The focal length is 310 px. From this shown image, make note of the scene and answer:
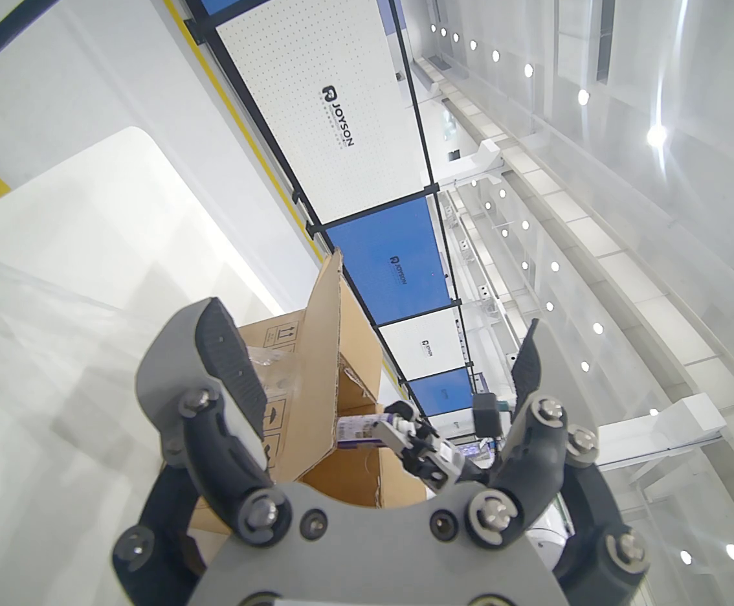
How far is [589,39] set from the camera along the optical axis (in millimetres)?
3872

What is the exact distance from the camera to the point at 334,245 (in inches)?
112.09

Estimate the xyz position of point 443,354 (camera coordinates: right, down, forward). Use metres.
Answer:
(0.985, 0.664, 3.948)

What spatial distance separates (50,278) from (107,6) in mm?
1715

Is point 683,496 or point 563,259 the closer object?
point 683,496

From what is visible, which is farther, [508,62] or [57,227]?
[508,62]

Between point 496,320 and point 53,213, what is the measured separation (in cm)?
695.0

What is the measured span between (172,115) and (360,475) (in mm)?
1759

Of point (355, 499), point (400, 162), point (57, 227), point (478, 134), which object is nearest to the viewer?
point (57, 227)

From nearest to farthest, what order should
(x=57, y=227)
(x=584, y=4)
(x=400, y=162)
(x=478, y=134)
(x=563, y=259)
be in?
1. (x=57, y=227)
2. (x=400, y=162)
3. (x=584, y=4)
4. (x=563, y=259)
5. (x=478, y=134)

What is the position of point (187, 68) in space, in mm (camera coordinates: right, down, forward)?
(-984, -1276, 1649)

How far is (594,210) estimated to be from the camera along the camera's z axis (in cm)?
509.4

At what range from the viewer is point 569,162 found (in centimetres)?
535.0

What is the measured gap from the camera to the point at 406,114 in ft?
6.879

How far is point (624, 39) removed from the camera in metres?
3.498

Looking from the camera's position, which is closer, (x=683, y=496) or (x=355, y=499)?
(x=355, y=499)

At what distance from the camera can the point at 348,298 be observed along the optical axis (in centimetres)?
56.5

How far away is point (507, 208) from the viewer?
7032 mm

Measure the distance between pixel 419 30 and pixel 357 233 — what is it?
7439 millimetres

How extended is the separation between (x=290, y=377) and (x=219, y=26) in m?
2.400

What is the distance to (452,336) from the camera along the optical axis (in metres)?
3.724

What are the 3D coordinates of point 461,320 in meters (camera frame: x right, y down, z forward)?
(1.095, 0.198, 3.525)

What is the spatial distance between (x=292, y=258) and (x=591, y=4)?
5.161 m
